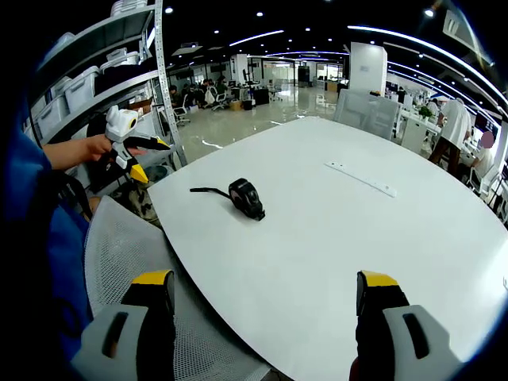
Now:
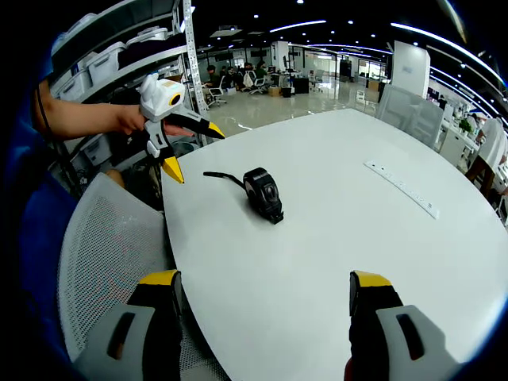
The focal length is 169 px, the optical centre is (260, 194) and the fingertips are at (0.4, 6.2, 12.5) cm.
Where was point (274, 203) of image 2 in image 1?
[256, 204]
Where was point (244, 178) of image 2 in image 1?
[229, 188]
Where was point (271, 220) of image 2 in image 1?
[256, 218]
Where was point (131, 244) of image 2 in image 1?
[143, 253]
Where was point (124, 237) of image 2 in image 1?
[136, 248]
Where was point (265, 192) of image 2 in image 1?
[249, 196]
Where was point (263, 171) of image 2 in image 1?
[244, 180]
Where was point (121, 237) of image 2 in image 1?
[135, 248]
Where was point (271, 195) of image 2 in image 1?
[253, 198]
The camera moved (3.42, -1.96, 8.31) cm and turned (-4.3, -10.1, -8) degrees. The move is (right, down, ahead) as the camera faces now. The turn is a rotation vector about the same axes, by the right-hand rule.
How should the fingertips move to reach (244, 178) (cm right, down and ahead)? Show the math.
In image 1: (229, 188)
Lens distortion: small
With the camera's turn undone = (229, 188) rotated by (4.3, 10.1, 8) degrees = (261, 173)
Disparity in x = 261 - 244 = 17 px
Pixels from centre = 261 - 260 = 1 px
Depth = (focal length × move right - pixels from centre × move ahead) / disparity = (169 × 3.42 - 1 × 8.31) / 17 = (577.98 - 8.31) / 17 = 569.67 / 17 = 33.5 cm
Right of the camera = (x - centre x) × depth / focal length = (244 - 260) × 33.5 / 169 = -3.2 cm
Down from the camera = (y - centre y) × depth / focal length = (178 - 194) × 33.5 / 169 = -3.2 cm
Offset = (right, down, depth) - fingertips = (-3.2, -3.2, 33.5) - (0.4, 6.2, 12.5) = (-3.6, -9.4, 21.0) cm
Between the fingers? no
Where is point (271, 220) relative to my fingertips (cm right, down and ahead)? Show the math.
In image 1: (256, 218)
Lens distortion: small
With the camera's turn undone = (256, 218) rotated by (4.3, 10.1, 8) degrees = (283, 207)
Disparity in y = 207 - 220 = -13 px
Pixels from centre = 207 - 194 = 13 px
Depth = (focal length × move down - pixels from centre × move ahead) / disparity = (169 × (-1.96) - 13 × 8.31) / (-13) = (-331.24 - 108.03) / (-13) = -439.27 / (-13) = 33.8 cm
Right of the camera = (x - centre x) × depth / focal length = (271 - 260) × 33.8 / 169 = 2.2 cm
Down from the camera = (y - centre y) × depth / focal length = (220 - 194) × 33.8 / 169 = 5.2 cm
Offset = (right, down, depth) - fingertips = (2.2, 5.2, 33.8) - (0.4, 6.2, 12.5) = (1.8, -1.0, 21.3) cm
Between the fingers? no
